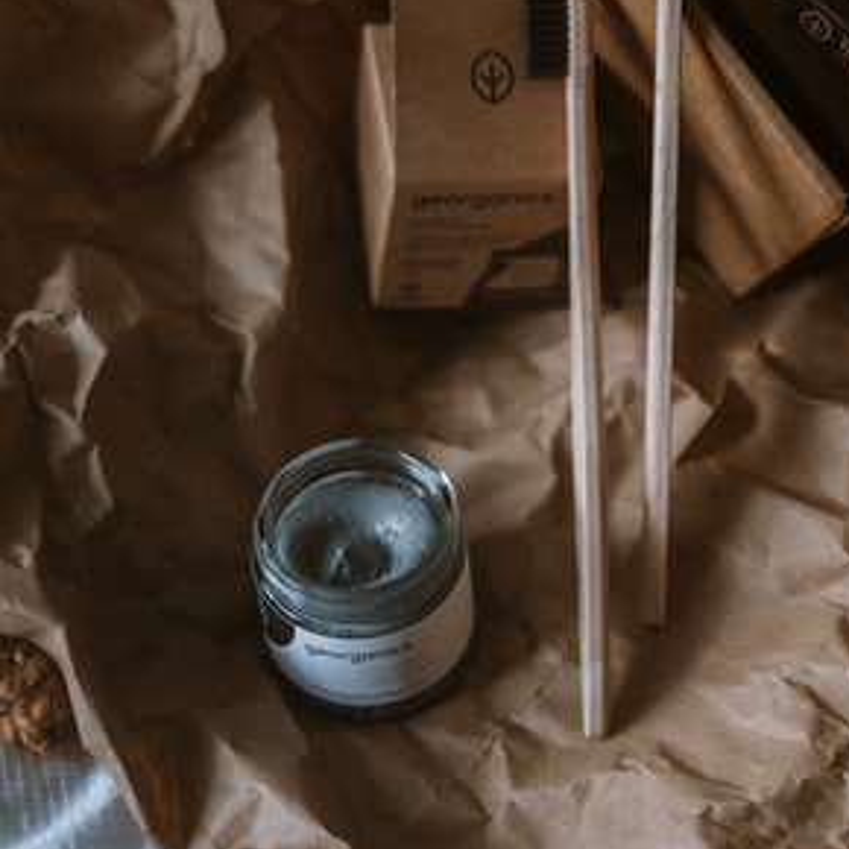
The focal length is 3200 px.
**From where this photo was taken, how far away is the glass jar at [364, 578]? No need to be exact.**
The glass jar at [364, 578] sits about 30 in away.

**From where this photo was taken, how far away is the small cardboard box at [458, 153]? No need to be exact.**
The small cardboard box at [458, 153] sits about 31 in away.

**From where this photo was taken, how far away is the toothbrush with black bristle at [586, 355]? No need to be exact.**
The toothbrush with black bristle at [586, 355] sits about 30 in away.

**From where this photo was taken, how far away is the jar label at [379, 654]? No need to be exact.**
The jar label at [379, 654] sits about 29 in away.

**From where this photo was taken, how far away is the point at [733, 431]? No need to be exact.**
The point at [733, 431] sits about 32 in away.

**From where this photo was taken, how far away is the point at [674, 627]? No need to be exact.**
The point at [674, 627] sits about 31 in away.

